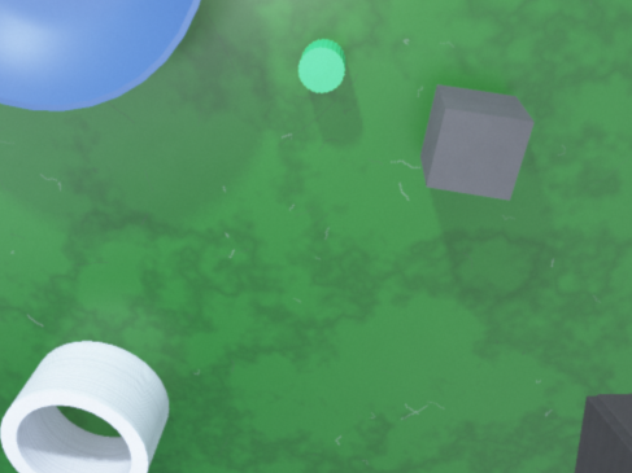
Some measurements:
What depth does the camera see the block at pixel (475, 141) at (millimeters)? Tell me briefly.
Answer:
The camera sees the block at pixel (475, 141) at a depth of 298 mm.
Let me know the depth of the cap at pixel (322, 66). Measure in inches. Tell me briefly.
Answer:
The distance between the lens and the cap at pixel (322, 66) is 12.1 in.
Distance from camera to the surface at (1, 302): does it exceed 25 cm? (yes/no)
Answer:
yes
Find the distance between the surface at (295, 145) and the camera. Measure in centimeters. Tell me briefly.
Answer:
Relative to the camera, the surface at (295, 145) sits at a depth of 34.8 cm.
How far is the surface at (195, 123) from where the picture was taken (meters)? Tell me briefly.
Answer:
The camera sees the surface at (195, 123) at a depth of 0.346 m.
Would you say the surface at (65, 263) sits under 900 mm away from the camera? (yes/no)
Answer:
yes
